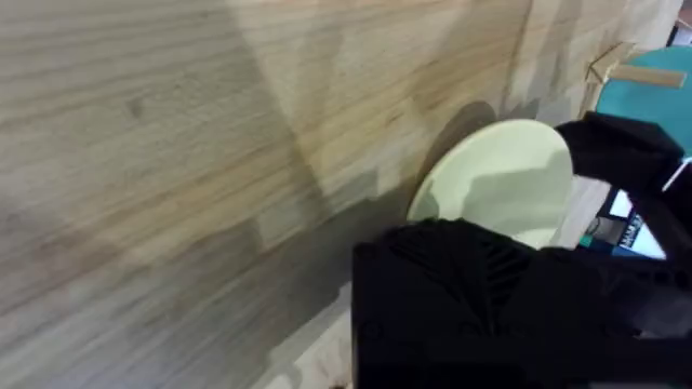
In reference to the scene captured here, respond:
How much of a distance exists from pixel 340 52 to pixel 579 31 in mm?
276

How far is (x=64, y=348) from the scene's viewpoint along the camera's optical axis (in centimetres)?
9.3

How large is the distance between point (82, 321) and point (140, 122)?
0.163 feet

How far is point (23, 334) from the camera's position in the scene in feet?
0.28

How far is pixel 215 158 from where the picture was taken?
0.345 feet

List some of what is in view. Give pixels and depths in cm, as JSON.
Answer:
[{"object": "dish rack", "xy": [639, 74], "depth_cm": 36.8}, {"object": "cream-yellow plate", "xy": [500, 177], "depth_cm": 20.2}, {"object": "darker teal plate", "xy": [649, 103], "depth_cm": 39.3}]

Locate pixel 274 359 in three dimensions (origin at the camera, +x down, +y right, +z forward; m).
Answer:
(0.065, -0.028, 0.158)

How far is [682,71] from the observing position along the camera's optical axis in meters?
0.35

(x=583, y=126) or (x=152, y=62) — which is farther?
(x=583, y=126)

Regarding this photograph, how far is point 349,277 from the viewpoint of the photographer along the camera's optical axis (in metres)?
0.18

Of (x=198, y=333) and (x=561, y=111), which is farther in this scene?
(x=561, y=111)

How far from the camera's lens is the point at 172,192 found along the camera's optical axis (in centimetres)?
10.0

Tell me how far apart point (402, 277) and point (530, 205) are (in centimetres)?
10.5

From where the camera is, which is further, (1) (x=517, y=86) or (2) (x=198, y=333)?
(1) (x=517, y=86)

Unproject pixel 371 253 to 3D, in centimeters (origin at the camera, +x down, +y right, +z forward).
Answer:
(2.2, 1.2, 16.1)

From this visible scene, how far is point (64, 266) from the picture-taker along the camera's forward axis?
0.09 metres

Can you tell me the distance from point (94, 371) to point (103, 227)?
0.132 ft

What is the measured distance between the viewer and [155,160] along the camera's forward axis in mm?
93
